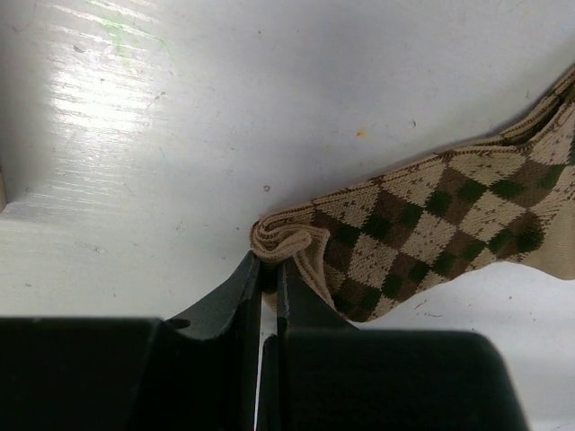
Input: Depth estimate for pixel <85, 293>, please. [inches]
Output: 6.3
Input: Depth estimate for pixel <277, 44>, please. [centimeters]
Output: 11.6
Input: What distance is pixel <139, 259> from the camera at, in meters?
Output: 0.155
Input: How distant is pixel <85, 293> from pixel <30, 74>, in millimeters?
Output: 95
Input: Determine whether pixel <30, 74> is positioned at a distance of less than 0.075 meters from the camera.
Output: No
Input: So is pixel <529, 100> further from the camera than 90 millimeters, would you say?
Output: Yes
